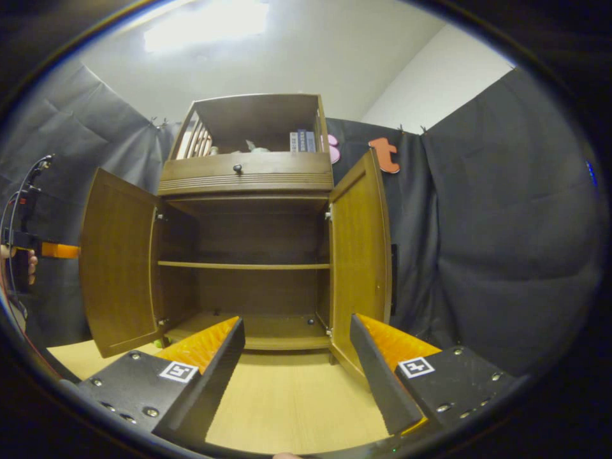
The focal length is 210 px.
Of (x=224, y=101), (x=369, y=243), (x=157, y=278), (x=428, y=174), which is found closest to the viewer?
(x=369, y=243)

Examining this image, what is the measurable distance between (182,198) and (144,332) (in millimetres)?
405

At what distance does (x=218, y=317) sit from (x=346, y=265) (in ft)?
1.648

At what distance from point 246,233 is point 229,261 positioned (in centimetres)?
12.1

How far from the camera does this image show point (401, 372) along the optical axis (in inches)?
2.56

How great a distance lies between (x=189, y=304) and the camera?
0.552 meters

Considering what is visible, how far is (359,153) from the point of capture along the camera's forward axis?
2.941ft

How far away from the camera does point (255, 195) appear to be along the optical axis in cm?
48.5

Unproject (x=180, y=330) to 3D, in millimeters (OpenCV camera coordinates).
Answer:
(-343, 318, 419)

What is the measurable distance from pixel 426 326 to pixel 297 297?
0.617 m

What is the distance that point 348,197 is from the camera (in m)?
0.347

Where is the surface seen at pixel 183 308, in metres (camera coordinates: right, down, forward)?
(-0.384, 0.281, 0.511)

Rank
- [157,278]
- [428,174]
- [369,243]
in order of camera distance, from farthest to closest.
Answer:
[428,174] → [157,278] → [369,243]

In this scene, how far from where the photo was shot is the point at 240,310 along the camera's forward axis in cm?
63.9

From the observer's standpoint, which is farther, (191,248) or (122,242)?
(191,248)

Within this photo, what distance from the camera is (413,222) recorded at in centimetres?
79.7

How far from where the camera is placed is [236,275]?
0.665 meters

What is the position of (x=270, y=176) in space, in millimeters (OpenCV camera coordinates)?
(-87, -152, 488)

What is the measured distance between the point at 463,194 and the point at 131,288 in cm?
113.3

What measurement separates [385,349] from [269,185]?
0.456 metres

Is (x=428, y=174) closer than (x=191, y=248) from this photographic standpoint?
No

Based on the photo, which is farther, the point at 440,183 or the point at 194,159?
the point at 440,183

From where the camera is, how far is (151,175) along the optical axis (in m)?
0.712
